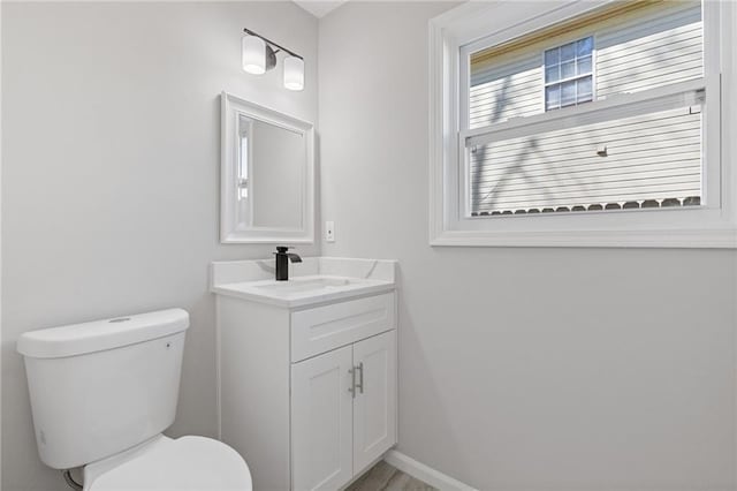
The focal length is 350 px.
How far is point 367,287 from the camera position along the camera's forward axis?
1520 mm

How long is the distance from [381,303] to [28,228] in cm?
127

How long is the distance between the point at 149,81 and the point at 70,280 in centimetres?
78

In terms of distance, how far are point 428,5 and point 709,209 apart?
1327 millimetres

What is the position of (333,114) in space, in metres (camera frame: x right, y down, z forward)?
(-0.19, -0.72, 1.94)

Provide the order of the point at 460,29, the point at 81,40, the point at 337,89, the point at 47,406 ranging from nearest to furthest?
1. the point at 47,406
2. the point at 81,40
3. the point at 460,29
4. the point at 337,89

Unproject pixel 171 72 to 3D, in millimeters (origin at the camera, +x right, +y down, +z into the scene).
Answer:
(-787, -690, 1401)

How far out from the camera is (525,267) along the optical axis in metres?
1.33

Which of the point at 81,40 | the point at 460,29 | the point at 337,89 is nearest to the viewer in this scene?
the point at 81,40

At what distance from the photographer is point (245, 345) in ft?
4.60

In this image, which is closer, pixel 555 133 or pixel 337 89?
pixel 555 133

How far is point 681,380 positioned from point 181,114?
6.48 feet

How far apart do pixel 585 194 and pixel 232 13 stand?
1.70 m

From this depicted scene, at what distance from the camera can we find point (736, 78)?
39.4 inches

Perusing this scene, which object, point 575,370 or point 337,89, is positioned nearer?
point 575,370

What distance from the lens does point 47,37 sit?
3.67ft

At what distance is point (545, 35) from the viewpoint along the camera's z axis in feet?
4.65

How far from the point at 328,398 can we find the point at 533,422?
784 mm

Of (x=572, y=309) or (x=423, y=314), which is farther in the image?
(x=423, y=314)

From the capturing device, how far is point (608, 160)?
127 cm

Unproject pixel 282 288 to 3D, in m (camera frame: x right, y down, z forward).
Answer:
(-0.38, 0.19, 1.55)

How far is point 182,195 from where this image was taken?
4.70ft

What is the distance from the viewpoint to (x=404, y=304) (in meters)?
1.67
